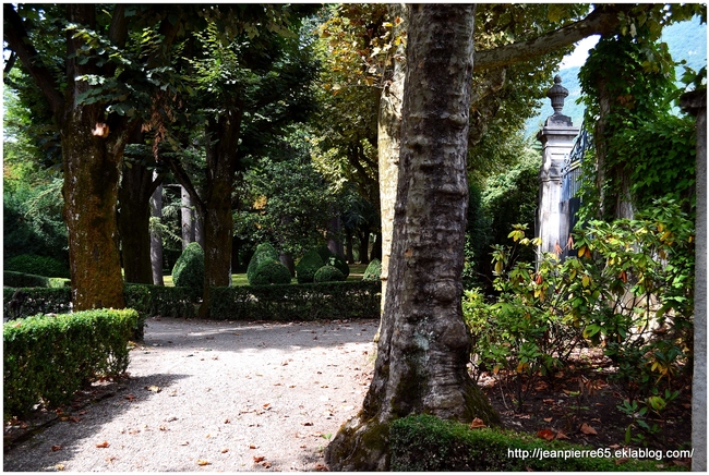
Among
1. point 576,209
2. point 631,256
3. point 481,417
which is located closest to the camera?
point 481,417

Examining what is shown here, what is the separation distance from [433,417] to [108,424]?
3.47 m

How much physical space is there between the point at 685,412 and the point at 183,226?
24.8 meters

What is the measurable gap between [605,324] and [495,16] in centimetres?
613

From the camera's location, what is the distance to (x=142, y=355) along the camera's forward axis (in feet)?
30.7

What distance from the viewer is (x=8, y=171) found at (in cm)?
3250

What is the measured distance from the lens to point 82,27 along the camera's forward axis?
862 cm

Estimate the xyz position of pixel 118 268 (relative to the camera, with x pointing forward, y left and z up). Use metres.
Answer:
(9.60, 3.96, -0.52)

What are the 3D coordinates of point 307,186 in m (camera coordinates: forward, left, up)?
(24.31, 2.01, 2.15)

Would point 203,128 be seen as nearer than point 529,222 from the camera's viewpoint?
Yes

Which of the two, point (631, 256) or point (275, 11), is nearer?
point (631, 256)

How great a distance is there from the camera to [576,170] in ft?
34.2

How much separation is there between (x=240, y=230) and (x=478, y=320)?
21089 millimetres

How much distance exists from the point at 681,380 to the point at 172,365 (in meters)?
6.57

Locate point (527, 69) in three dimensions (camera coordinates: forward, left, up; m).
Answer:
(12.58, -3.80, 3.70)

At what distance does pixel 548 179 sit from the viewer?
12.2 m

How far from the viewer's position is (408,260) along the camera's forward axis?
14.4ft

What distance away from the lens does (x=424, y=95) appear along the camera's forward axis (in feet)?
14.5

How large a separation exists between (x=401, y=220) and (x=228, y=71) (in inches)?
384

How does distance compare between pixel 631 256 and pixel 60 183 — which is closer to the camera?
pixel 631 256

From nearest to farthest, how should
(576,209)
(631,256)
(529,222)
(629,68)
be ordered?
(631,256)
(629,68)
(576,209)
(529,222)

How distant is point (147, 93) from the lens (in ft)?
28.0

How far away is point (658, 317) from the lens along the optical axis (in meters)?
4.85
